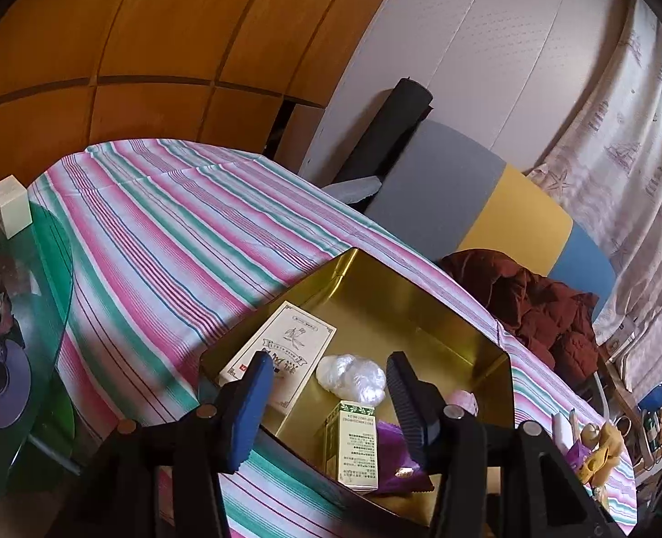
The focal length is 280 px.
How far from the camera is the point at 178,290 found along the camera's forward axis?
25.7 cm

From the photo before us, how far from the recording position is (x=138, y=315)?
0.210m

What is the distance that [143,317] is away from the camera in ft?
0.696

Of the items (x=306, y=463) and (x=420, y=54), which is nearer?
(x=306, y=463)

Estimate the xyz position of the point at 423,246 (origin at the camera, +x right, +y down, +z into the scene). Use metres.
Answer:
(0.352, -0.088, 1.018)

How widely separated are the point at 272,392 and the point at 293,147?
1300 millimetres

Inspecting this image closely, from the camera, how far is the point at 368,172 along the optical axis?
1.121 metres

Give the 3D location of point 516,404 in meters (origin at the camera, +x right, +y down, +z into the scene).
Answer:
(0.290, 0.206, 0.326)

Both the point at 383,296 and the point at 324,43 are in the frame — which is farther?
the point at 324,43

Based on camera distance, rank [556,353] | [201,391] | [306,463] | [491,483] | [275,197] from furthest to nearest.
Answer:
[556,353] → [275,197] → [491,483] → [201,391] → [306,463]

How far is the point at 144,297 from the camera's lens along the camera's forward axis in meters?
0.229

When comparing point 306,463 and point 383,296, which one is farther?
point 383,296

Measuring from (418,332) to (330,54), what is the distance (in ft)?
3.977

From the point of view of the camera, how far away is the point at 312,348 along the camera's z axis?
20.4 centimetres

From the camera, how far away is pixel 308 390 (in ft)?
0.751

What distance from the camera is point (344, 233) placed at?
515mm

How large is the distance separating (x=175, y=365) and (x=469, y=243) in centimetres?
100.7

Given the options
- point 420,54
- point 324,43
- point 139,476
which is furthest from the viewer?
point 420,54

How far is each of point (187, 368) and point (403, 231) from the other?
3.136 ft

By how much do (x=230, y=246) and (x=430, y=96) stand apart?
1.135 m

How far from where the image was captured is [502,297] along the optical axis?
0.609m

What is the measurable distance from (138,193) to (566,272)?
1.326m

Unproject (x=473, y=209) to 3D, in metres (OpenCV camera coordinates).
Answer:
(0.528, -0.226, 0.926)
